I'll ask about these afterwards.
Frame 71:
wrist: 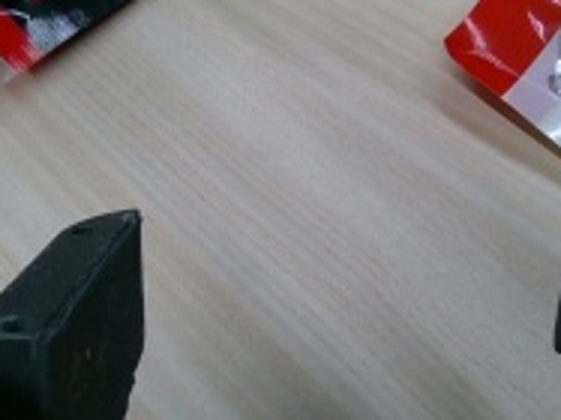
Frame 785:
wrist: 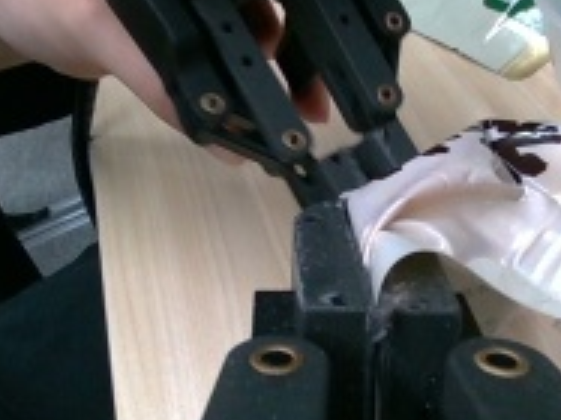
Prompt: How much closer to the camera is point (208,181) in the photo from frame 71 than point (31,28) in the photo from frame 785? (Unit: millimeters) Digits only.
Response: 81

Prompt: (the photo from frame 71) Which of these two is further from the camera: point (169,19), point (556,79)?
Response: point (169,19)

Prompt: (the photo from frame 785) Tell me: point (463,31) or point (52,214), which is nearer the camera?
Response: point (463,31)

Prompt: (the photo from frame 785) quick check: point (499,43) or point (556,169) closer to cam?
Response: point (556,169)

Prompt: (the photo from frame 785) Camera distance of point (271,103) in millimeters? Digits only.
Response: 170

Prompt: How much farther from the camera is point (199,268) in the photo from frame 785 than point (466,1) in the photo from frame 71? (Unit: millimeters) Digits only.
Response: 107

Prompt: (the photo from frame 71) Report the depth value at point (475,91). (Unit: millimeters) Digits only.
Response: 162

